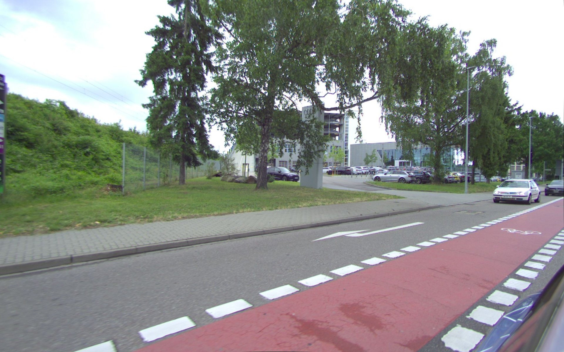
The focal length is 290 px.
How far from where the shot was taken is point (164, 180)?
18.3 meters

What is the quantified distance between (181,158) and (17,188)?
27.4ft

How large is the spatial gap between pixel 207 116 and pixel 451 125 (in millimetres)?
21334

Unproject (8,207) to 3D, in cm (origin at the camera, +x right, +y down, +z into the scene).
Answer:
(-791, 97, 853)

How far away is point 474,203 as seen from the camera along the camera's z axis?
16.6 m

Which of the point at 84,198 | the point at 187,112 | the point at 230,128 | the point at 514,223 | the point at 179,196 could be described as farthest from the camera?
the point at 230,128

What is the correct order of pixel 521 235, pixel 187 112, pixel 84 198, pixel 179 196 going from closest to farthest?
pixel 521 235 → pixel 84 198 → pixel 179 196 → pixel 187 112

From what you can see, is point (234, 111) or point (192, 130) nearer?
point (234, 111)

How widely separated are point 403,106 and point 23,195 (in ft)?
94.0

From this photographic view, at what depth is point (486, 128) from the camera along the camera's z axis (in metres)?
27.1

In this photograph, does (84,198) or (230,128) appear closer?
(84,198)

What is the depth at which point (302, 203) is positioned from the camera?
1259cm

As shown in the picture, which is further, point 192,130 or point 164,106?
point 192,130

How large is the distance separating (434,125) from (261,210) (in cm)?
2312

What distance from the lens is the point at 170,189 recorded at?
15.2 meters

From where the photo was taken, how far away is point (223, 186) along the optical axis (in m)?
17.1

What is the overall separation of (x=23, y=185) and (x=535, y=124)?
73470 mm

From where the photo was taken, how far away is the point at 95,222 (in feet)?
24.0

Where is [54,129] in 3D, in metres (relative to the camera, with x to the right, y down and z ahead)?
(-16.46, -3.07, 21.48)

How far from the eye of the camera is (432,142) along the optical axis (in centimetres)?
2617

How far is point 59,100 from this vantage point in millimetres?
26685

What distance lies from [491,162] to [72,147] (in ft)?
128

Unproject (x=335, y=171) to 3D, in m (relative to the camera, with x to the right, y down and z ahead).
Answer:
(9.70, -0.17, 49.04)
